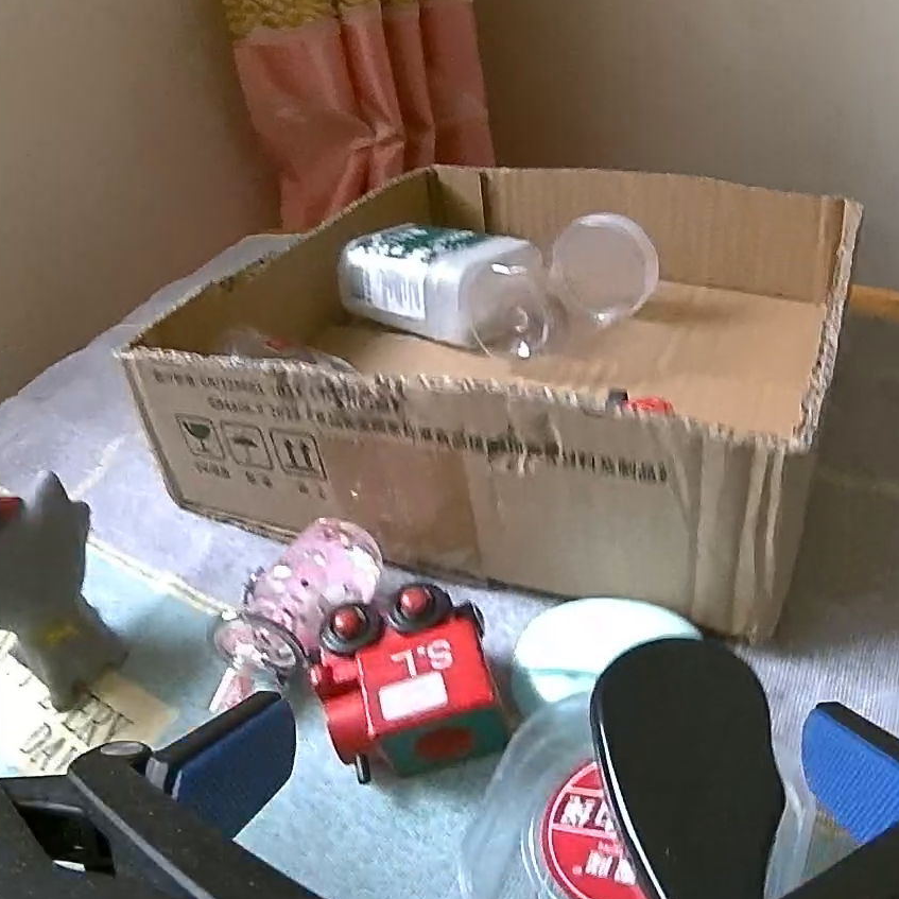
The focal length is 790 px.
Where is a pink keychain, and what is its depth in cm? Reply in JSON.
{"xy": [333, 565], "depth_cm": 24.2}
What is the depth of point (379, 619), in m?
0.23
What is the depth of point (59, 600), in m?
0.22
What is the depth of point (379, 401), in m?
0.23
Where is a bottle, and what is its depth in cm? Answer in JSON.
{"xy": [486, 292], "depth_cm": 34.9}
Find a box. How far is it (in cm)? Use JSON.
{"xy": [474, 465], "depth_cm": 23.3}
